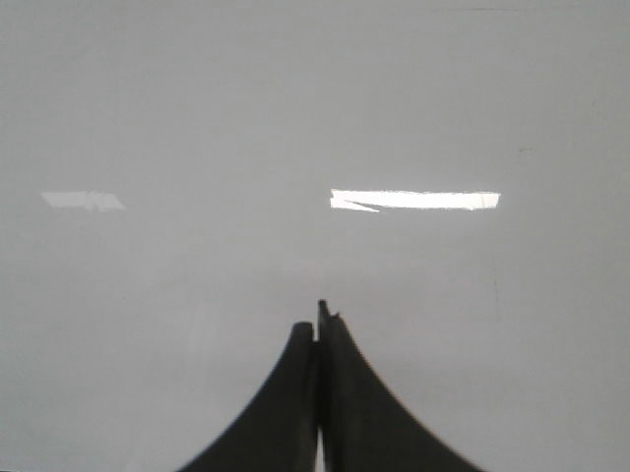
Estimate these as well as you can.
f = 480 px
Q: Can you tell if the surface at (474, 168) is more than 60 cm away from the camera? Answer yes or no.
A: No
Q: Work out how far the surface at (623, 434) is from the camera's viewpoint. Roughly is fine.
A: 32 cm
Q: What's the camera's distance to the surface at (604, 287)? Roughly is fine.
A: 32 cm
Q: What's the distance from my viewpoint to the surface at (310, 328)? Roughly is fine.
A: 11 cm
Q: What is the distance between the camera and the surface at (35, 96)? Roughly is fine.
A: 38 cm
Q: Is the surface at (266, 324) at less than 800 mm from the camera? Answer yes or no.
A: Yes
